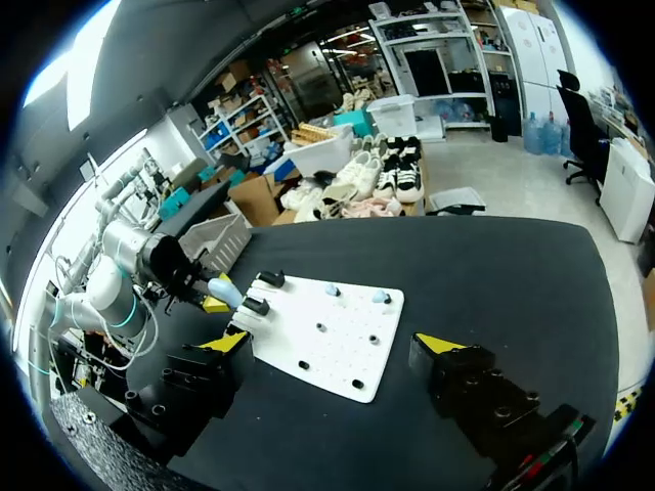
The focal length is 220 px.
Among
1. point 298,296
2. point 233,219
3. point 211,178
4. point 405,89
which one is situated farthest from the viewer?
point 211,178

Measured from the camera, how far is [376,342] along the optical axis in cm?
24.7

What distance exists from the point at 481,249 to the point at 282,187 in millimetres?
1873

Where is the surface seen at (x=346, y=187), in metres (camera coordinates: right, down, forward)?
(0.061, -0.296, 0.890)

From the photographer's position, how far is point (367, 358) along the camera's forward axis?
243mm

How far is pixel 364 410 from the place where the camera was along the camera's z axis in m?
0.205

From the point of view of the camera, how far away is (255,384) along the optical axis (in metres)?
0.278

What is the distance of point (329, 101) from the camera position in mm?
3347

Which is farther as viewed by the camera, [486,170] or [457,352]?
[486,170]

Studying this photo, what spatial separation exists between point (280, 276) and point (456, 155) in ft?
7.762

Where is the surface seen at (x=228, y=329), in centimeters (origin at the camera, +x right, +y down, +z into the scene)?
(-18.1, 12.8, 33.1)

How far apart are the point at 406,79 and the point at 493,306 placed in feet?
9.655

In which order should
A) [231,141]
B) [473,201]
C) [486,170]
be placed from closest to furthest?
[473,201] < [486,170] < [231,141]

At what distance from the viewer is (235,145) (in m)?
3.609

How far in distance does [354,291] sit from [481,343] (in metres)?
0.197

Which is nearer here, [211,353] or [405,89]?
[211,353]

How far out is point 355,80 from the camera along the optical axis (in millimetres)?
3227

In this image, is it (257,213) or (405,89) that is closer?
(257,213)

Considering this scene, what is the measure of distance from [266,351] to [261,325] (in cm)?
5.2

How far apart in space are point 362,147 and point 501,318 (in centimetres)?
118.4

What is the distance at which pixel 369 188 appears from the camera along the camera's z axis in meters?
0.905

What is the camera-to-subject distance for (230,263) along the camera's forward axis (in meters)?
0.524

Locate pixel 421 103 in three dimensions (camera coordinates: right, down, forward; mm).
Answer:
(1201, -2071, 2198)
